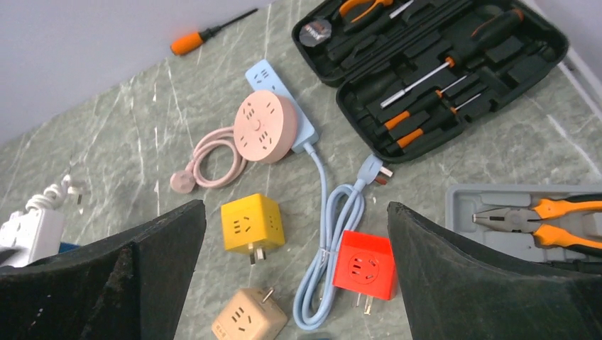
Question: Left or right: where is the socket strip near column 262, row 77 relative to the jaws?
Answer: left

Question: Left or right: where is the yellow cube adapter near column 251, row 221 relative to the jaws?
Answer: left

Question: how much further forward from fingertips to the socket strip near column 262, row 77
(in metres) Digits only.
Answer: 0.343

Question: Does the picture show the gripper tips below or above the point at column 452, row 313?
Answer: above

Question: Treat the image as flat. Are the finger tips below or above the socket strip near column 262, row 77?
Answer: below

